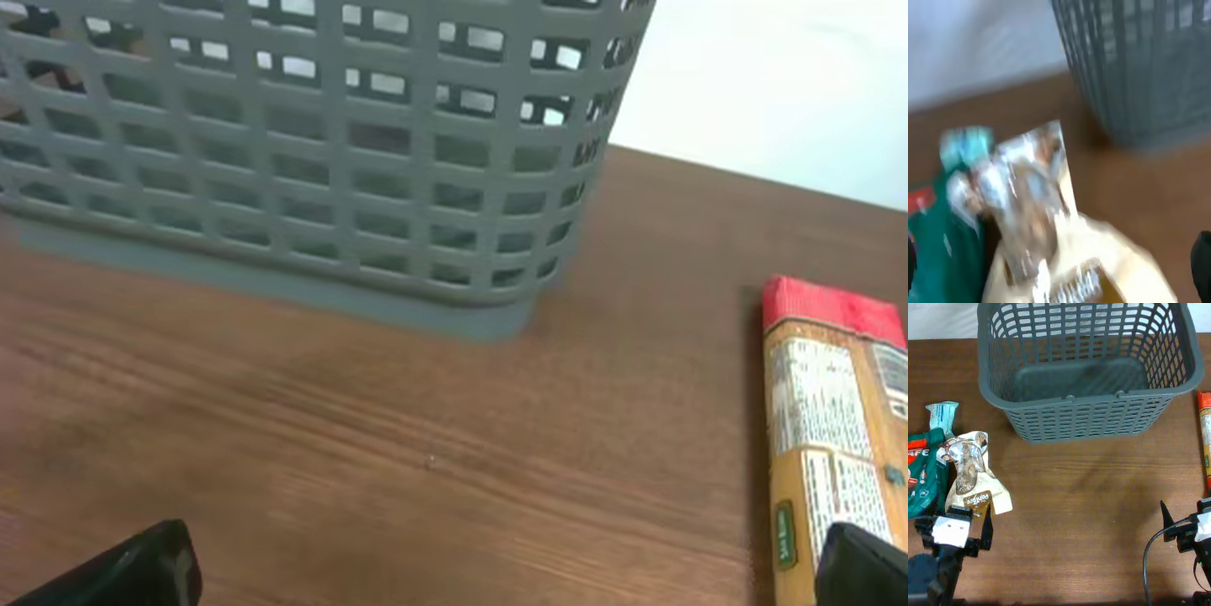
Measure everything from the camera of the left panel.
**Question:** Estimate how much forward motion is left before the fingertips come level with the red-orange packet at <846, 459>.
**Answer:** About 16.3 cm.

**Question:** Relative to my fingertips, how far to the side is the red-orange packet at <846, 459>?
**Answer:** Right 15.3 cm.

